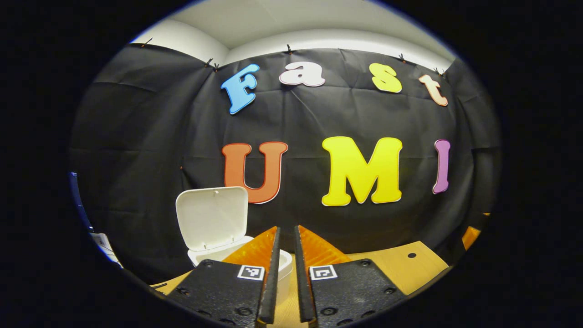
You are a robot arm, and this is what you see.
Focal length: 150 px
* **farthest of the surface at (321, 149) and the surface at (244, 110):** the surface at (244, 110)
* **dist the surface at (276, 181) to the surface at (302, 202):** 13.6 centimetres
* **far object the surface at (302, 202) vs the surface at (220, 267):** the surface at (302, 202)
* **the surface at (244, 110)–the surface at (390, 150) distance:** 67.8 centimetres
